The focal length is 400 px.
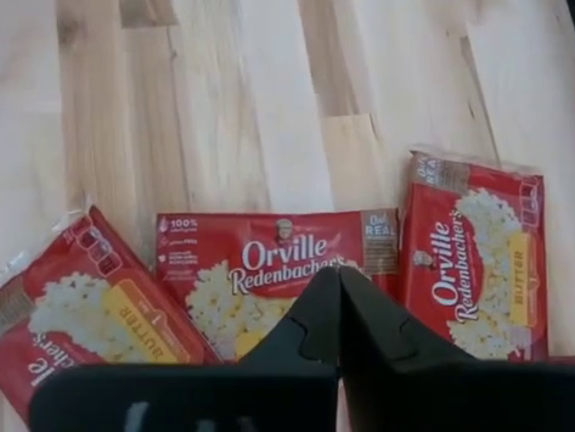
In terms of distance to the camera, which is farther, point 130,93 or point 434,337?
point 130,93

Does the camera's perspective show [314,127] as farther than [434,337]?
Yes

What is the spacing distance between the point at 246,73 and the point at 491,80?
19.3 centimetres

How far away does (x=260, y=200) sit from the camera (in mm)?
267

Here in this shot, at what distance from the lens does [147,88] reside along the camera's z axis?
27.3 cm

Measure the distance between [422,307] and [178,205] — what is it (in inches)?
6.74

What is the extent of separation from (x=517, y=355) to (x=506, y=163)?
139mm

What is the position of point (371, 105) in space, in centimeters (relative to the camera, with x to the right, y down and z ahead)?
(6.2, -8.2, 28.9)

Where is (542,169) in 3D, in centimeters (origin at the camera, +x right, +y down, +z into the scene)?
(19.7, -3.6, 29.7)

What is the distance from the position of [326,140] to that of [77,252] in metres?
0.176

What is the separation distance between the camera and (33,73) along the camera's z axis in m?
0.266

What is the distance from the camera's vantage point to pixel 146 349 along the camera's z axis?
22.3 cm

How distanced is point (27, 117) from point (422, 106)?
0.902ft

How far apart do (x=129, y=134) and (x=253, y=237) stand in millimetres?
110

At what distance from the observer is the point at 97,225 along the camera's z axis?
0.242m

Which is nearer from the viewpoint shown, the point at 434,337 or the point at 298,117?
the point at 434,337

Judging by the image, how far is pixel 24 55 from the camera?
268 millimetres

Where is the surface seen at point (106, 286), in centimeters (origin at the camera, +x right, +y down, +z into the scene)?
(-10.5, 4.1, 23.1)

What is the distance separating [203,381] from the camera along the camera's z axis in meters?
0.033

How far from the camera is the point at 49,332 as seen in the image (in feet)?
0.734

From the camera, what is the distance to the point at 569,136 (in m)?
0.306
